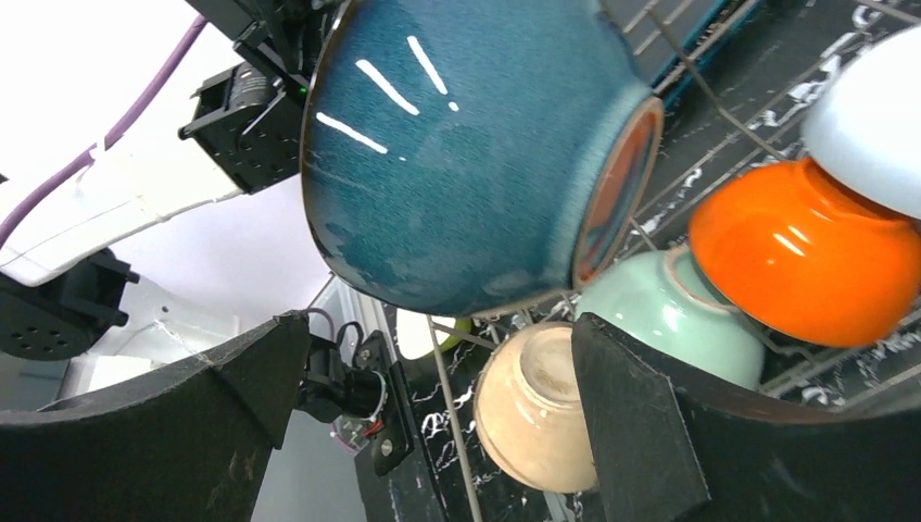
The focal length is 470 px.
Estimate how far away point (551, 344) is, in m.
0.312
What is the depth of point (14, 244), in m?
0.315
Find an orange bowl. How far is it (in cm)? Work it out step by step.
Location: (807, 252)
Endpoints: (764, 323), (845, 188)
Apparent span = sqrt((845 - 764)^2 + (323 - 188)^2) = 157 px
Physical span ≈ 7.6 cm
Distance = focal length * physical span / apparent span = 470 * 7.6 / 157 = 22.8 cm
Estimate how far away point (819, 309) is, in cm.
22.8
